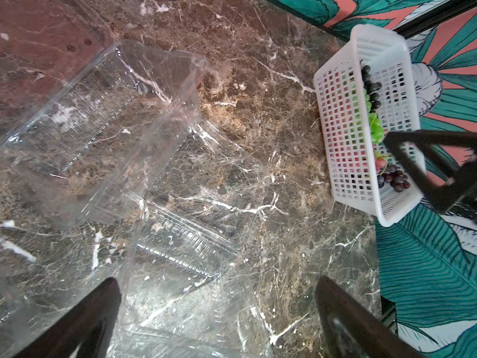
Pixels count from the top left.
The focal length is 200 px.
Q: Guess the length of the container seen at 84,158.
[1] 110.7 centimeters [2] 27.7 centimeters [3] 55.4 centimeters
A: 2
Q: Distance between the container seen at 84,158 and the white basket seen at 376,47 please
[1] 35.6 centimeters [2] 59.5 centimeters
A: 2
Q: Which is closest to the camera between the white basket seen at 376,47 and the container seen at 84,158?
[1] the container [2] the white basket
A: 1
